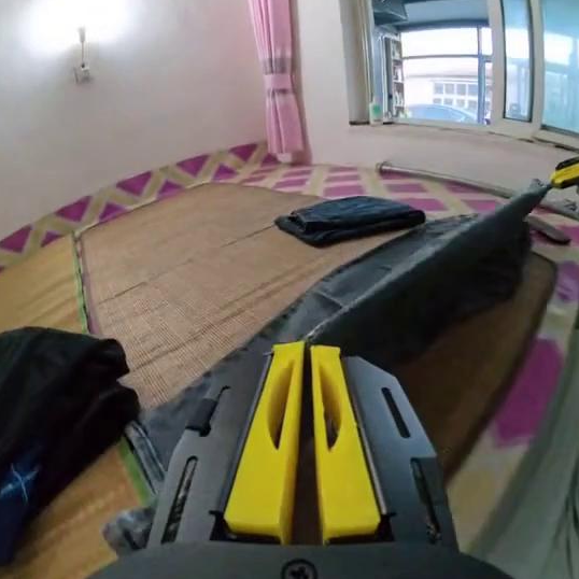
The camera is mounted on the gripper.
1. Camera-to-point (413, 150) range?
Around 1.86 metres.
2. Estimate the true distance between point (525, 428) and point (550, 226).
It comes to 1.14 metres.
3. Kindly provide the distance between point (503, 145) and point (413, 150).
They're about 0.60 metres apart.
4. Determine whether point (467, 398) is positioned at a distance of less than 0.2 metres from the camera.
No
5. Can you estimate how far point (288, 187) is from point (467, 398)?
It comes to 1.69 metres.
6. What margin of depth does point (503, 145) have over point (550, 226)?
The gap is 0.41 metres.
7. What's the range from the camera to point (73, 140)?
Somewhere near 1.74 metres.
